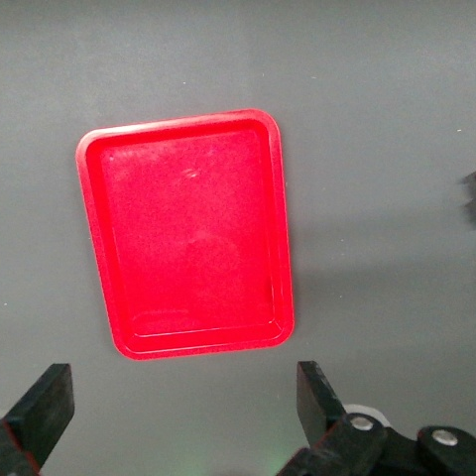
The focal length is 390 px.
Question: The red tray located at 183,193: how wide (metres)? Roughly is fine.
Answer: 0.26 metres

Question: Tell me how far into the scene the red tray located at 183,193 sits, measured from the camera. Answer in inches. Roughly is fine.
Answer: 21 inches

